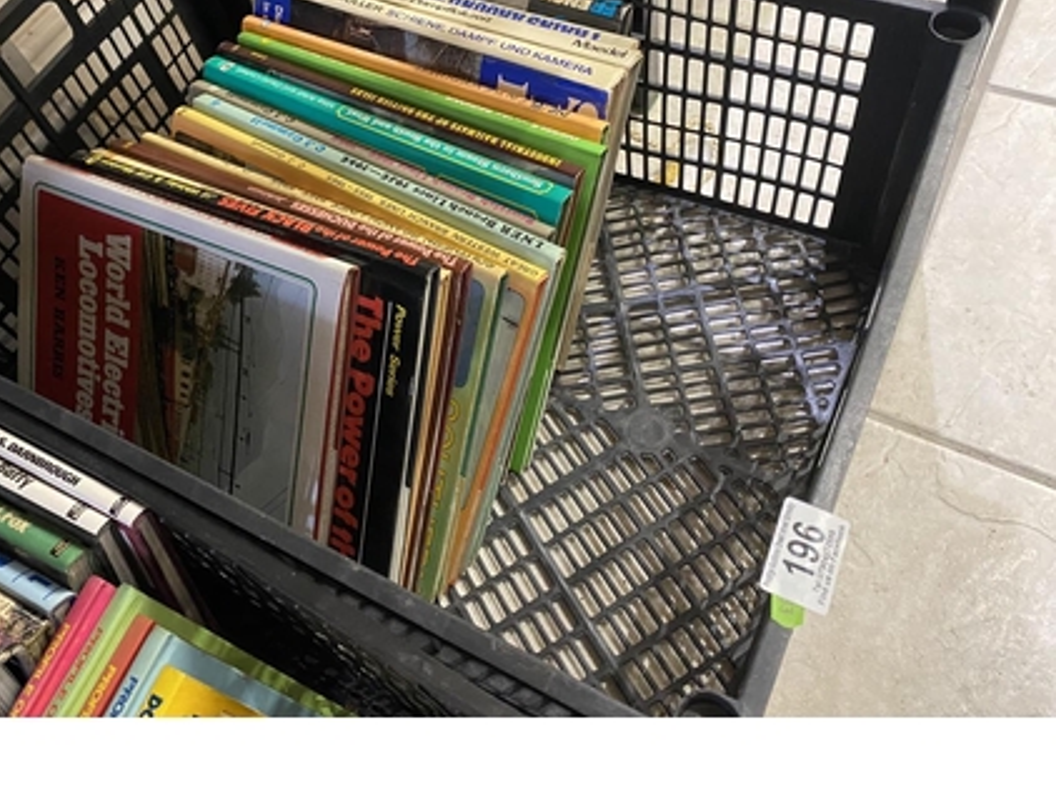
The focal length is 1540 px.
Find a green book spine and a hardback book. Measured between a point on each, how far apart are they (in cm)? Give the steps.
Green book spine: at (514, 133), depth ≈ 105.9 cm
Hardback book: at (416, 221), depth ≈ 102.2 cm
Gap in the image plane ≈ 9.0 cm
Depth gap = 105.9 - 102.2 = 3.7 cm
Distance = √(gap in the image plane² + depth gap²) = √(9.0² + 3.7²) = 9.7 cm
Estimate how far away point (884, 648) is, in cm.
117.0
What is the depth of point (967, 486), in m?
1.23
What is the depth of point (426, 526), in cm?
105.1
